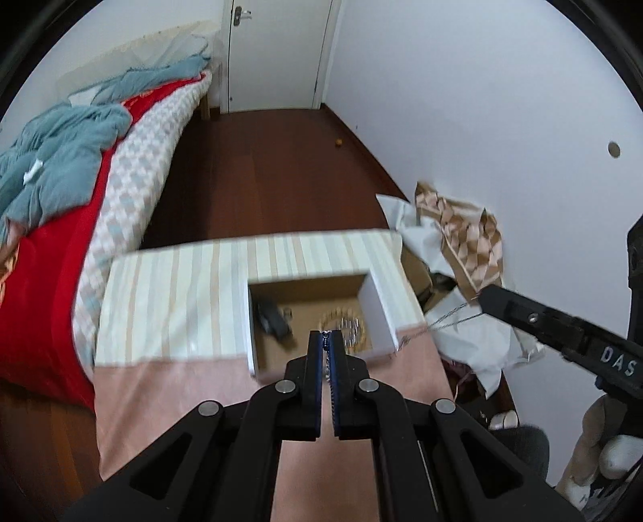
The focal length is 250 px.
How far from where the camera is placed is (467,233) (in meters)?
0.743

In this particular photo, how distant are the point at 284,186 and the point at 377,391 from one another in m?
1.269

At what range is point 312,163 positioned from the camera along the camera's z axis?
4.583 feet

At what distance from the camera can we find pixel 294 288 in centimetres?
34.4

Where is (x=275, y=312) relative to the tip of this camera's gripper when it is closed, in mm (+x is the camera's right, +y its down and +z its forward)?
(-61, 17, 178)

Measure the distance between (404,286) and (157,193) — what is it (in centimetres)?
63.6

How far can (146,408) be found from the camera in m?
0.238

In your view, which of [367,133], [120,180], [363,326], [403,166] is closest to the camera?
[363,326]

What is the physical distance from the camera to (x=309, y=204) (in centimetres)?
117.7

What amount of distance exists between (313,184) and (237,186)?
0.405 meters

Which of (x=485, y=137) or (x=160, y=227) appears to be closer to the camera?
(x=485, y=137)

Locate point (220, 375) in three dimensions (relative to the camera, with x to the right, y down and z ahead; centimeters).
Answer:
(-14.1, 14.2, 29.7)

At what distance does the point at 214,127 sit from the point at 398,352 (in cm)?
200.6

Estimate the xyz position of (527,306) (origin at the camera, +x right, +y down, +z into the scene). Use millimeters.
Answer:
(113, 19, 101)

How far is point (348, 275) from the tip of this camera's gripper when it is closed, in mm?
221

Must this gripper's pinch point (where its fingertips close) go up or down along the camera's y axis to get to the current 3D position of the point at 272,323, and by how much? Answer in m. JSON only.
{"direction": "down", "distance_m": 0.029}

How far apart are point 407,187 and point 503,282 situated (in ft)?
2.300

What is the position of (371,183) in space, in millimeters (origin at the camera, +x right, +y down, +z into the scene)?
(281, -524, 1370)

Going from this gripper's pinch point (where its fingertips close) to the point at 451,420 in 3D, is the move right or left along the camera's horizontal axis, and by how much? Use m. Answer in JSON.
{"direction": "right", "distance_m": 0.040}

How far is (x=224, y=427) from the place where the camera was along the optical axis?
0.062 m

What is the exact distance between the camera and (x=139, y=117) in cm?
65.2

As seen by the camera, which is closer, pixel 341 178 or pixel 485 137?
pixel 485 137

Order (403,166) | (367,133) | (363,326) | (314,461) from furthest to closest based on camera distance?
1. (367,133)
2. (403,166)
3. (363,326)
4. (314,461)

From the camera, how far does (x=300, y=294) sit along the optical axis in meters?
0.360

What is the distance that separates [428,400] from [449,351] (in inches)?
18.19

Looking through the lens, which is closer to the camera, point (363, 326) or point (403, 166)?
point (363, 326)

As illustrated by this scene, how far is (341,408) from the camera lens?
0.239ft
